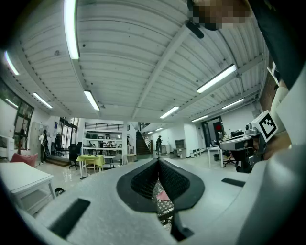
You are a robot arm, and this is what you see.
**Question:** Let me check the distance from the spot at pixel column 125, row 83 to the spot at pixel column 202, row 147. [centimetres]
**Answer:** 639

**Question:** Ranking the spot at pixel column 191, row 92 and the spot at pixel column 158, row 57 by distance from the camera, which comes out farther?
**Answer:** spot at pixel column 191, row 92

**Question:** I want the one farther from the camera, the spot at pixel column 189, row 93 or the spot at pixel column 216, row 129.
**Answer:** spot at pixel column 216, row 129

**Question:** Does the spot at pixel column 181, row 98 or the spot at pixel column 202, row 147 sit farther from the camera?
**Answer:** spot at pixel column 202, row 147

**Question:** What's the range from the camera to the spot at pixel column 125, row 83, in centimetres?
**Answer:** 187

